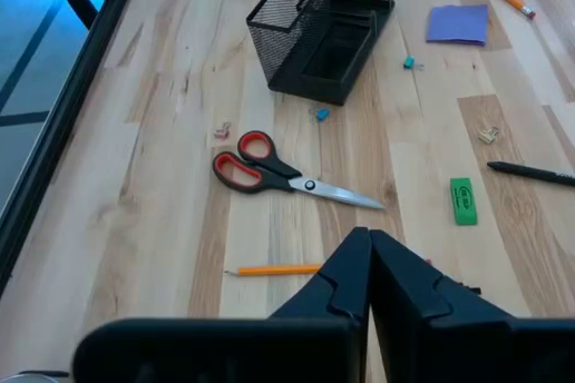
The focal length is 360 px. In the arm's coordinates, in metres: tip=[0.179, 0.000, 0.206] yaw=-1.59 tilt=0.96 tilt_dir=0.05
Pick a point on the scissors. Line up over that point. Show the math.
Scissors: at (275, 174)
Where the gripper would land: (378, 363)
Gap right in the picture ~ -0.099 m
Gap up in the picture ~ 0.186 m
Picture right, in the arm's axes = (cos(yaw), sin(yaw)) = (cos(-1.59), sin(-1.59)) = (-0.019, -1.000)
Picture up, in the arm's axes = (-sin(yaw), cos(yaw)) = (1.000, -0.019)
Move = gap right * picture right + gap up * picture up = -0.099 * (-0.019, -1.000) + 0.186 * (1.000, -0.019) = (0.188, 0.095) m
New position = tip + move = (0.179, 0.000) + (0.188, 0.095) = (0.367, 0.095) m
Distance to move = sqrt(0.188**2 + 0.095**2) = 0.211 m
Already lined up (within 0.02 m)? 0.211 >= 0.02, so no
